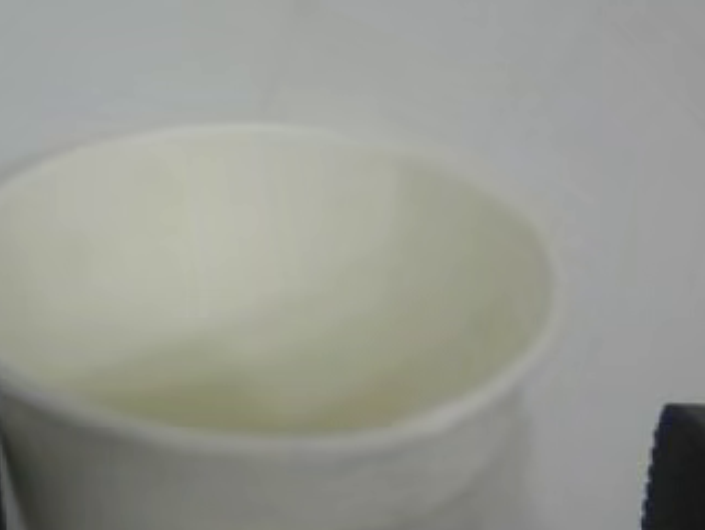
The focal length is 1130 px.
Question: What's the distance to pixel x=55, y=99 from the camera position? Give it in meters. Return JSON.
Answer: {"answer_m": 0.205}

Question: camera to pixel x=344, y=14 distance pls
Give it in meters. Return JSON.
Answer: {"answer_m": 0.198}

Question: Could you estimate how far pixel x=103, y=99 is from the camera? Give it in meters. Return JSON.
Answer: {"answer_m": 0.204}

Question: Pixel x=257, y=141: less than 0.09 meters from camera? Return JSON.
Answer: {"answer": false}

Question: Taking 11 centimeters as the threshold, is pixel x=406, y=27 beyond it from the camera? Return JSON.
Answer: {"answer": true}

